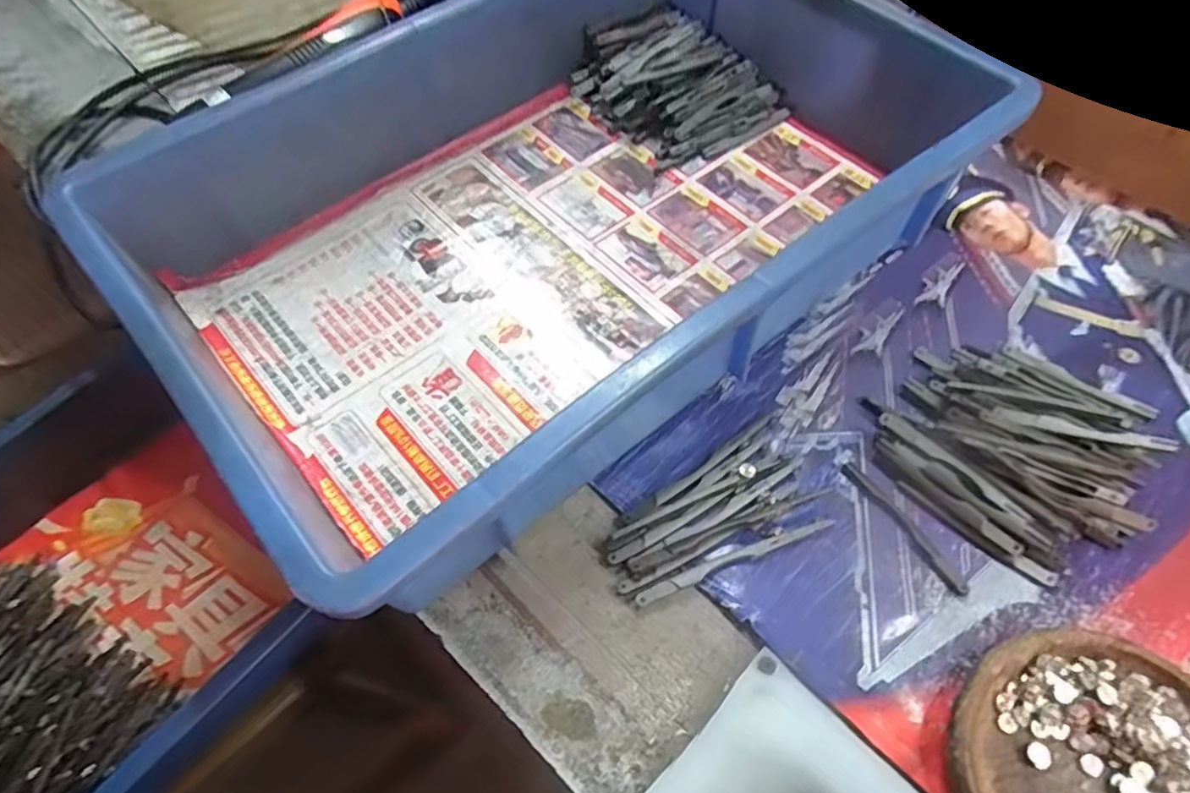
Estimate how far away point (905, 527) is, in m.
0.304
